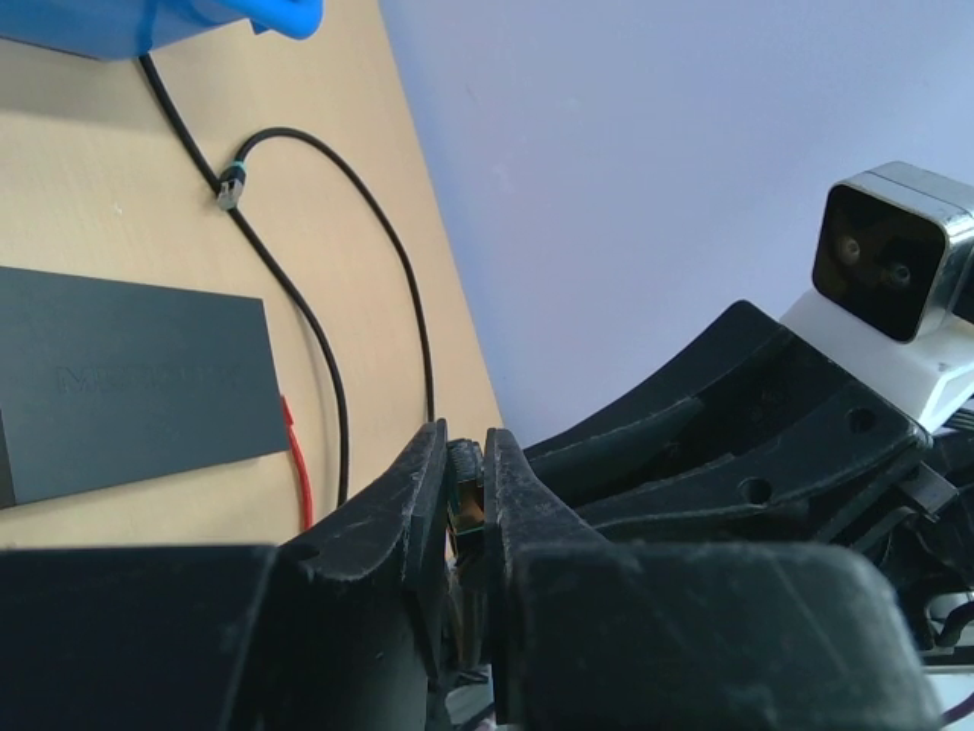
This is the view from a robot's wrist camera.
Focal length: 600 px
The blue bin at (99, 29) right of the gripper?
No
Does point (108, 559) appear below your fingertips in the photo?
Yes
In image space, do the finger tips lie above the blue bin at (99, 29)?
No
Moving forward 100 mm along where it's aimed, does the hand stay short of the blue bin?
Yes
